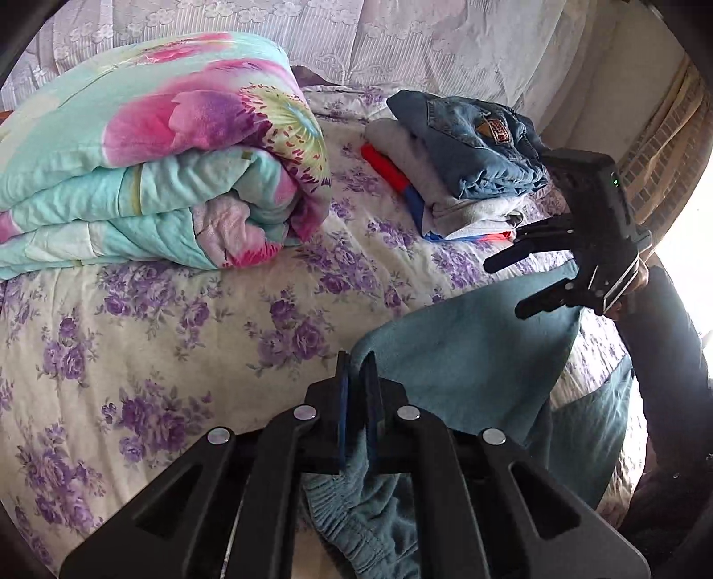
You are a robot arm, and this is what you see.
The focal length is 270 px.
<question>How far is the purple-flowered bedspread at pixel <169, 321> from me, looking through this camera?</question>
<answer>0.142 m, roughly.</answer>
<question>Quick one: depth of the rolled flowered quilt at pixel <147, 151>?</question>
<answer>About 0.108 m from the camera.</answer>
<question>depth of the point at <532, 154></question>
<answer>Close to 0.298 m.</answer>
<question>closer to camera: the point at <230, 276> or the point at <534, 323>?</question>
<answer>It's the point at <230, 276>.</answer>
<question>When you look at this picture and think about how far things are from the camera, which would you say is nearer, the point at <356, 307> or the point at <352, 169>?</question>
<answer>The point at <356, 307>, I think.</answer>
<question>Checking: how far is the point at <186, 428> from my camera right now?</question>
<answer>I'd estimate 0.112 m.</answer>
